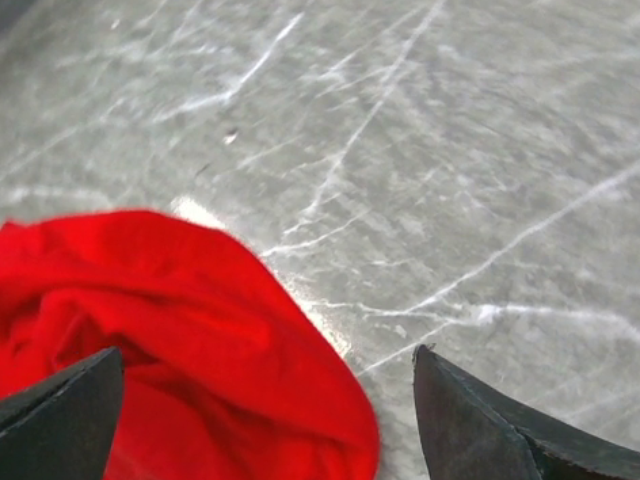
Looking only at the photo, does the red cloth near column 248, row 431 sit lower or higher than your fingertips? Lower.
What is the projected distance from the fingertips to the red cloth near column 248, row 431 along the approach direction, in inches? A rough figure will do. 2 in.
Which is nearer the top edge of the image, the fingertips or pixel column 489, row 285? Pixel column 489, row 285.
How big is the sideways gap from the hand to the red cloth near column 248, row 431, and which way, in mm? Left by 16 mm.
